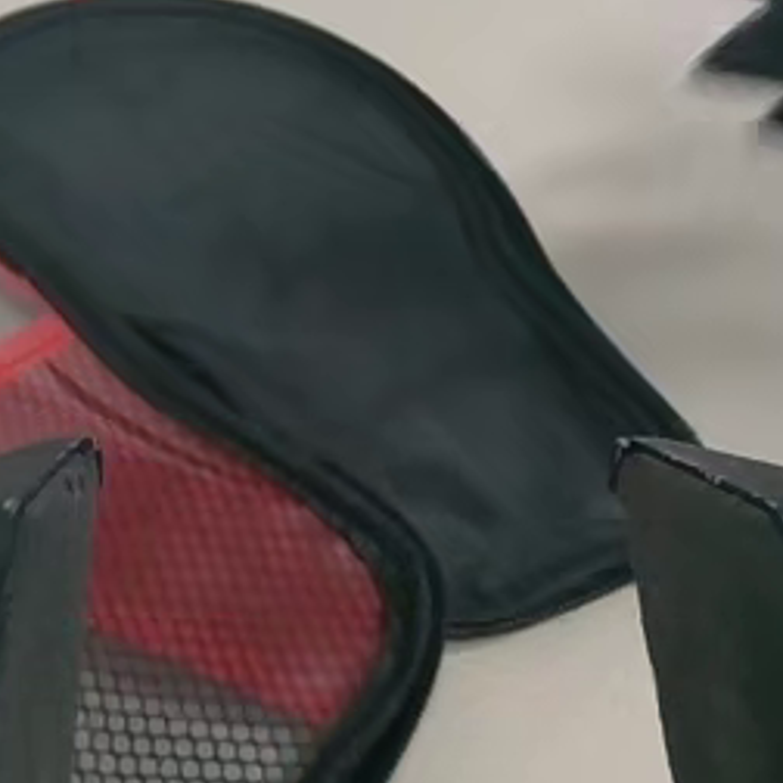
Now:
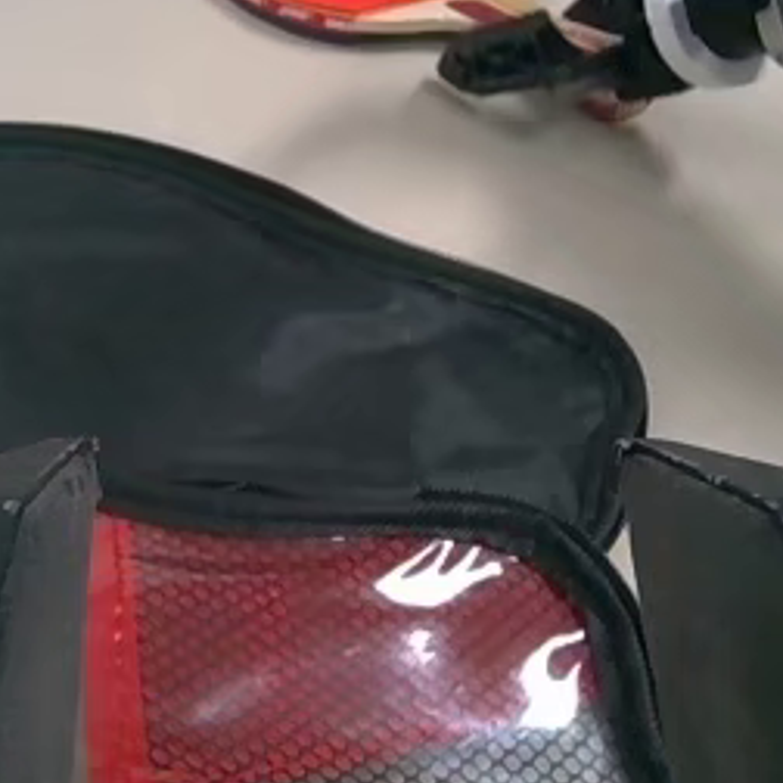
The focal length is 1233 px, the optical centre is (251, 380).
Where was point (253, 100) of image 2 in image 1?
[680, 13]
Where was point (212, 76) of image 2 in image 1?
out of view
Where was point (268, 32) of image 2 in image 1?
out of view
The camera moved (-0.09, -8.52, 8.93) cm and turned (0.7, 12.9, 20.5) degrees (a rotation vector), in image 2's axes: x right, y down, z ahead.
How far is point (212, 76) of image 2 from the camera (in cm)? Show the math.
Same point in image 1: out of view, so can't triangulate
Depth ≈ 51.6 cm
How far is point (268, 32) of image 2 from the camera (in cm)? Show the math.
Same point in image 1: out of view, so can't triangulate
Depth ≈ 55.3 cm
